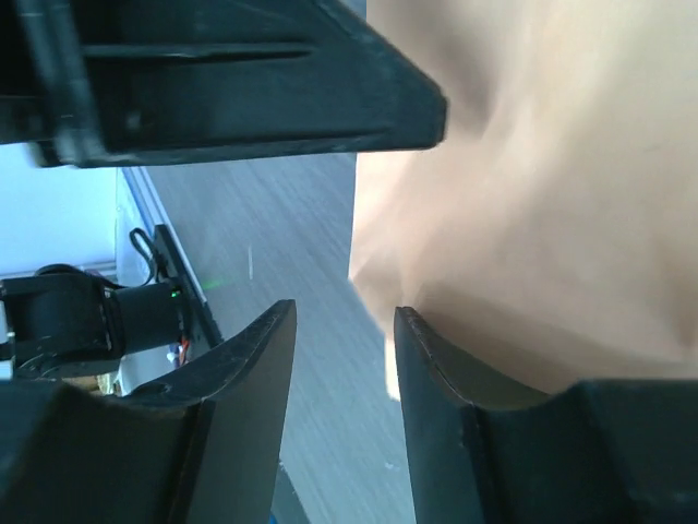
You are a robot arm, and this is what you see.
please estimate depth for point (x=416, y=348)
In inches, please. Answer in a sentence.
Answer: From the viewpoint of this photo, point (x=416, y=348) is 3.9 inches away.
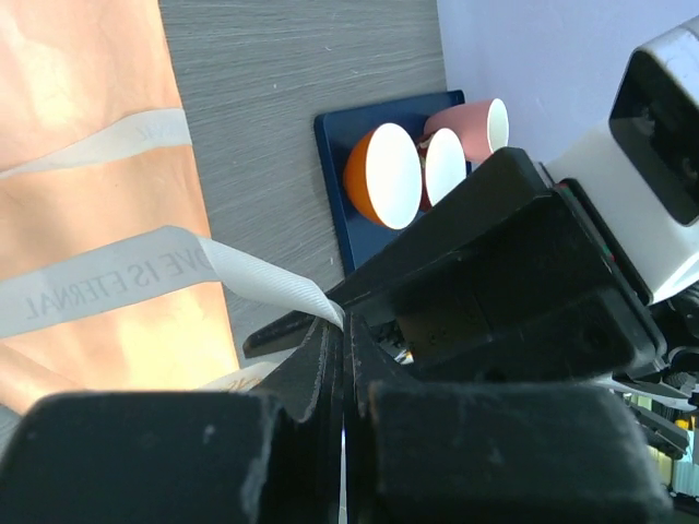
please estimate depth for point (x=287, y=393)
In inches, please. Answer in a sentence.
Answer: From the viewpoint of this photo, point (x=287, y=393) is 3.0 inches away.
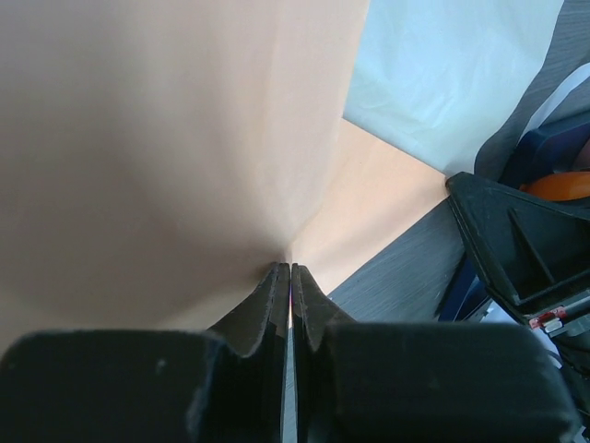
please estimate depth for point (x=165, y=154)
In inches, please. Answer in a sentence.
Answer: From the viewpoint of this photo, point (x=165, y=154) is 3.7 inches away.
